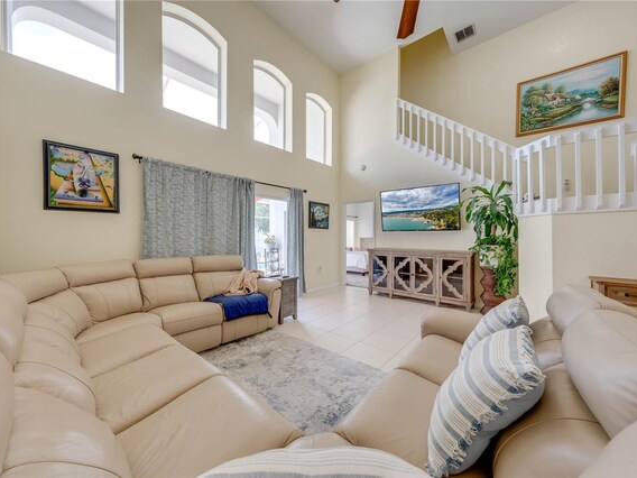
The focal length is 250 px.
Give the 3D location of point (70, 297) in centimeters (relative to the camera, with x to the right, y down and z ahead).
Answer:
(-201, 48, 202)

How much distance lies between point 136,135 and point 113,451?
323 centimetres

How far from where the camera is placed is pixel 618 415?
536 mm

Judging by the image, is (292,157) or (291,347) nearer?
(291,347)

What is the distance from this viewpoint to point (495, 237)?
10.8 feet

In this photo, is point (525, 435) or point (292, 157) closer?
point (525, 435)

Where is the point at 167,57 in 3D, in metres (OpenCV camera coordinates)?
(-2.54, -3.05, 4.22)

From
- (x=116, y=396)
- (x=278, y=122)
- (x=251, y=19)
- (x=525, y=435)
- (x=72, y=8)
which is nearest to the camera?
(x=525, y=435)

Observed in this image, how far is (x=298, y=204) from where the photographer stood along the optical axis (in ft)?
15.7

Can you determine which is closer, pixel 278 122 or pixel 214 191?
pixel 214 191

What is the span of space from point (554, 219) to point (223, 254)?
3937mm

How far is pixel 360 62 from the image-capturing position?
537 cm

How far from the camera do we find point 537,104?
4.13m

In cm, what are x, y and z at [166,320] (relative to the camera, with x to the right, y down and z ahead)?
(-138, 74, 227)

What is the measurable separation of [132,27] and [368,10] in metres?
3.45

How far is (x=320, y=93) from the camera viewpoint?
17.5 feet

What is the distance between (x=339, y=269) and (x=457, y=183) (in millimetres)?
2959

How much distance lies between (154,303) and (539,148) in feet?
14.7

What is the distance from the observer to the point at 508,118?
442cm

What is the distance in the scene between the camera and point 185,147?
3334 millimetres

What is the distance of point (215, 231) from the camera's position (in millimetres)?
3571

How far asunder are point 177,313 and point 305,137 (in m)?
4.03

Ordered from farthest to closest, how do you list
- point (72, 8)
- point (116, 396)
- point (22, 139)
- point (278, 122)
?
1. point (278, 122)
2. point (72, 8)
3. point (22, 139)
4. point (116, 396)
